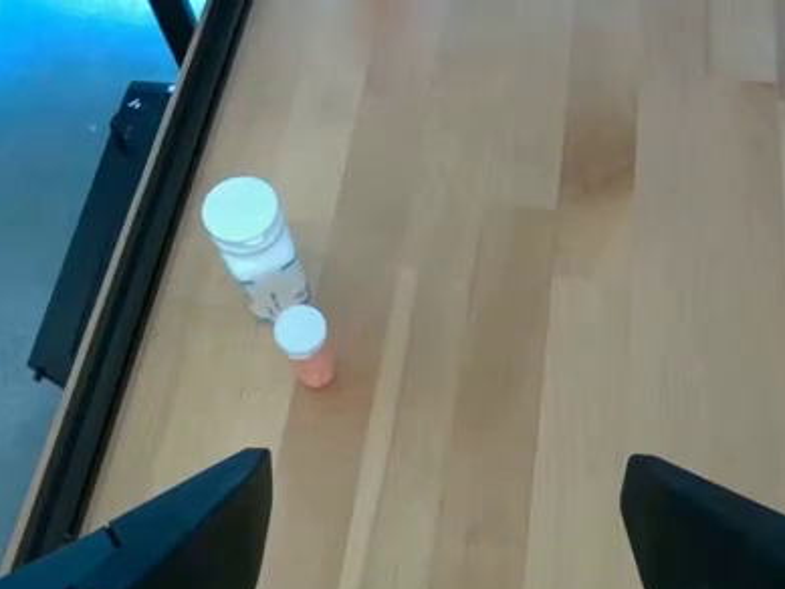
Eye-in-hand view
Scanning the gripper left-to-right across the camera view, does it line up with the small white-capped medicine bottle seen at <245, 220> after or before crossing where it is now? Before.
Suppose the gripper picks items starting from the bottom of the frame and working up. Which of the pink bottle seen at <301, 323> or the small white-capped medicine bottle seen at <245, 220> does it pick first? The pink bottle.
If you slide a card upward over the picture from the bottom, which of the pink bottle seen at <301, 323> or the small white-capped medicine bottle seen at <245, 220> disappears later? The small white-capped medicine bottle.
